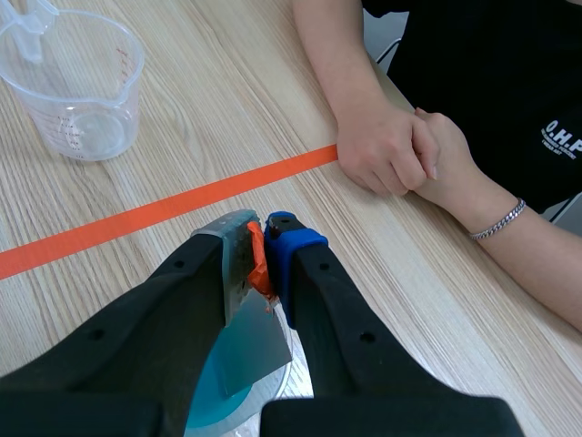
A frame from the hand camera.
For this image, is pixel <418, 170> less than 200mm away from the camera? no
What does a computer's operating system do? It manages the computer's hardware and lets other programs run.
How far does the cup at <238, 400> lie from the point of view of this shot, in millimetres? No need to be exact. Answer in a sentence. The cup at <238, 400> sits about 229mm away.
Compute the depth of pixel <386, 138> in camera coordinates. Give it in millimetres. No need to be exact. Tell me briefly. Around 344mm.
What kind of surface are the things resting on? They are on a light table with a wood-grain look.
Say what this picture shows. A dark gripper is held above a wooden-looking table while a person rests their hands on the tabletop nearby.
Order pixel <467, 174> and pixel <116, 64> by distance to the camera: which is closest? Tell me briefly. Going with pixel <116, 64>.
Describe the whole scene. A black gripper with blue wrapping on one fingertip reaches over a light wood-grain table, with something teal and a clear round container beneath it. A clear measuring cup stands at the upper left, and an orange strip runs across the table. At the upper right, a person in a black shirt with a bracelet rests their hands on the table.
